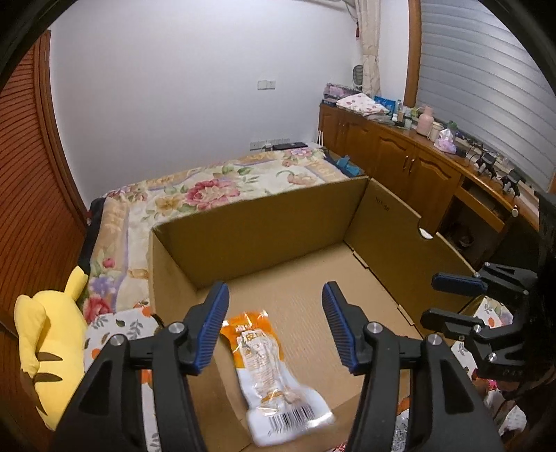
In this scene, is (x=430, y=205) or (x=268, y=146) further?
(x=268, y=146)

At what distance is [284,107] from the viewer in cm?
179.2

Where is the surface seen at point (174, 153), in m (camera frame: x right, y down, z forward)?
(-0.898, -0.683, 1.654)

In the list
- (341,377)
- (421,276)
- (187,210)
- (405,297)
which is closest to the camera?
(341,377)

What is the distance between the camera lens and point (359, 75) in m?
1.633

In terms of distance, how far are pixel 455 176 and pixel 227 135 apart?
71.60 inches

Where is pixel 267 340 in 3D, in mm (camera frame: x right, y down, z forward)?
(-10, 122, 215)

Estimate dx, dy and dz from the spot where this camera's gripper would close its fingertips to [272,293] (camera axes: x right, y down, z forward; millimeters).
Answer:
(-5, 52, 155)

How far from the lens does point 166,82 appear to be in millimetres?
1216

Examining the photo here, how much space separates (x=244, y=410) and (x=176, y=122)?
189.4cm

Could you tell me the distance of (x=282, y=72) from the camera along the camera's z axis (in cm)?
154.2

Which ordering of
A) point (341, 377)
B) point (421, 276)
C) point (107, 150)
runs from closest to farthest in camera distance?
point (341, 377), point (421, 276), point (107, 150)

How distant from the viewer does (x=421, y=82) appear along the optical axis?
1156mm

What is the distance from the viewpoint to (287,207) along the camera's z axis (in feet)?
0.875

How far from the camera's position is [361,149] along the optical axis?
161.5cm

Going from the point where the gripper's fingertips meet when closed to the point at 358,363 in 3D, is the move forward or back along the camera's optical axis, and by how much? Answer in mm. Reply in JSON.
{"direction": "back", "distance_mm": 67}

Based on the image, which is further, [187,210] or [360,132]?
[360,132]

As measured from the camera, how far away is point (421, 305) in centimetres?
22.9

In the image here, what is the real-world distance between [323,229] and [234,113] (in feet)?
5.727

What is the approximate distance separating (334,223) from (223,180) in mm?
875

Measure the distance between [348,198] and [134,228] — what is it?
0.834 meters

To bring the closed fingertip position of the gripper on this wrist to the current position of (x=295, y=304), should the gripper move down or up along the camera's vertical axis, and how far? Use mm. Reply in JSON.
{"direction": "down", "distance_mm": 63}

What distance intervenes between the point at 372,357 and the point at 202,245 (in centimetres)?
22.2

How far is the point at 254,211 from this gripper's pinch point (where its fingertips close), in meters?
0.135

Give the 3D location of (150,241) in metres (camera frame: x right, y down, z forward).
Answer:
(-0.126, 0.010, 0.188)

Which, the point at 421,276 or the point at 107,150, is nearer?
the point at 421,276

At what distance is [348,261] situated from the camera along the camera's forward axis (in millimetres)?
330
